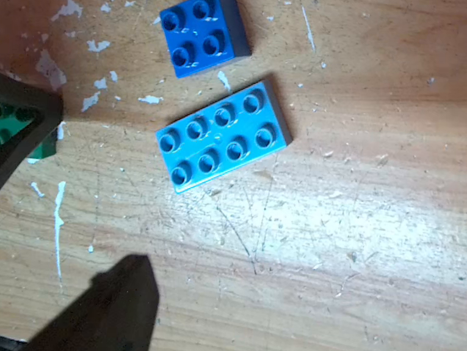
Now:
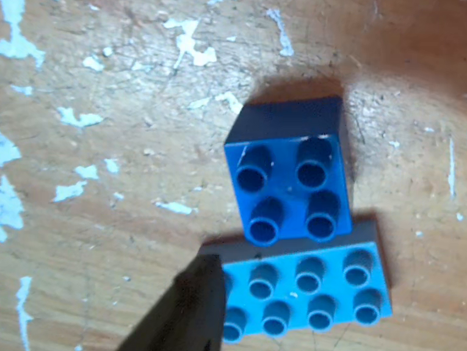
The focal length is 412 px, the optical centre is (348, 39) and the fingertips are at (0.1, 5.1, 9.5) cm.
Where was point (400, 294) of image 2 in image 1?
[300, 144]
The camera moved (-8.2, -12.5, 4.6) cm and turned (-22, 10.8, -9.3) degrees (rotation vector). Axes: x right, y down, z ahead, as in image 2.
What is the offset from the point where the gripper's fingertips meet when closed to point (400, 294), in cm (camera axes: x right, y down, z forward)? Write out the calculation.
Match in image 1: (300, 144)
Lens distortion: small
Without the rotation = (300, 144) rotated by (22, -10.8, 9.3) degrees = (216, -31)
Shift in y = -31 − 294 = -325 px
Pixels from centre = -31 − 39 = -70 px
Depth = (focal length × move down − pixels from centre × move ahead) ÷ shift = (412 × (-12.5) − (-70) × 4.6) ÷ (-325) = (-5150 − (-322)) ÷ (-325) = -4828 ÷ (-325) = 14.9 cm
Right of the camera ≈ 1.9 cm
Down from the camera ≈ 8.6 cm
From the fingertips = (right, down, depth) − fingertips = (1.9, 8.6, 14.9) − (0.1, 5.1, 9.5) = (1.8, 3.5, 5.4) cm
Would closing now pinch that exact spot? no
